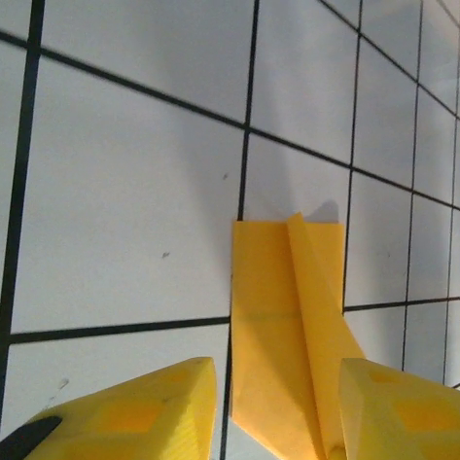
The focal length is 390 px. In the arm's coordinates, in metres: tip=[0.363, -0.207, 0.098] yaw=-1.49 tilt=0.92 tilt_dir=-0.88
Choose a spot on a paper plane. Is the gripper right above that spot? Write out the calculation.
Paper plane: pixel (287, 322)
Going straight down, the gripper lands at: (114, 322)
Offset right in the picture ≈ 0.102 m
Offset up in the picture ≈ -0.015 m
Picture right, in the arm's axes = (cos(yaw), sin(yaw)) = (cos(-1.49), sin(-1.49)) = (0.081, -0.997)
Picture up, in the arm's axes = (-sin(yaw), cos(yaw)) = (0.997, 0.081)
Move = offset right · picture right + offset up · picture up = 0.102 · (0.081, -0.997) + (-0.015) · (0.997, 0.081) = (-0.007, -0.103) m
Target = tip + move = (0.363, -0.207) + (-0.007, -0.103) = (0.356, -0.310) m
Length of the move = √((-0.007)² + (-0.103)²) = 0.103 m
Lined up (within 0.02 m)? 0.103 ≥ 0.02, so no
